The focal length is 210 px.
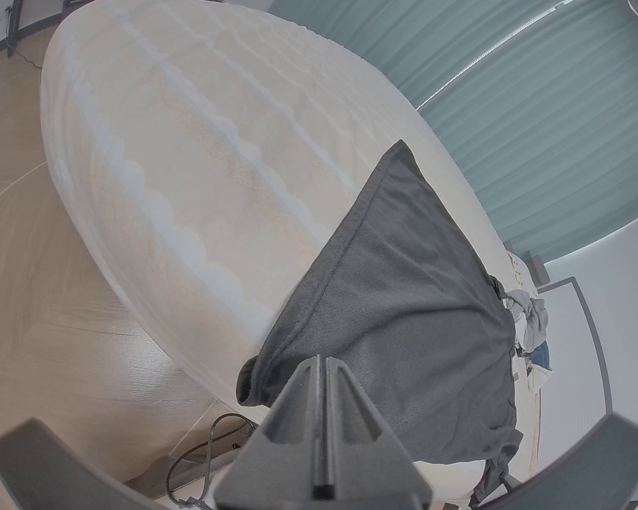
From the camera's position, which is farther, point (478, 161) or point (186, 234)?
point (478, 161)

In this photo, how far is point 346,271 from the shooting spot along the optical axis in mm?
144

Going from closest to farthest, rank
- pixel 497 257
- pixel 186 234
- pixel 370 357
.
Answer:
pixel 186 234 < pixel 370 357 < pixel 497 257

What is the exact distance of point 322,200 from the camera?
168 millimetres

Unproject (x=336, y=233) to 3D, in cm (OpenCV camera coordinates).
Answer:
(1.3, -1.7, 16.0)

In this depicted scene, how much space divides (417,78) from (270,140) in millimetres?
1781

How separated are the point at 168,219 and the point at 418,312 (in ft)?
0.679

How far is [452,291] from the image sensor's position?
9.00 inches

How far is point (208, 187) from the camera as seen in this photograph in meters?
0.113

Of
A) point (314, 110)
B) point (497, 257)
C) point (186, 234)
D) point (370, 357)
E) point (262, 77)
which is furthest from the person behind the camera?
point (497, 257)

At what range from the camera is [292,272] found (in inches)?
5.05

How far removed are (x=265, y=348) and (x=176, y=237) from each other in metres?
0.075

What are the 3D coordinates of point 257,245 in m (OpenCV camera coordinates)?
(-0.037, -0.005, 0.121)

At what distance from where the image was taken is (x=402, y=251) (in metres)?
0.192

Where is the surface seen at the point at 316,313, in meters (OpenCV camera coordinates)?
(-0.002, 0.034, 0.118)

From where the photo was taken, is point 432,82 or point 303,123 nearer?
point 303,123

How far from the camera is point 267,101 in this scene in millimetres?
174

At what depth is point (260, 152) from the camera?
14.5 centimetres

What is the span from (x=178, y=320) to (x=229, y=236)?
0.199 feet

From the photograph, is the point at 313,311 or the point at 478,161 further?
the point at 478,161

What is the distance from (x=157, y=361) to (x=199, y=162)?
45.9 centimetres

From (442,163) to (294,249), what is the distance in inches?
29.77

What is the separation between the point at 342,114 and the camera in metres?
0.267
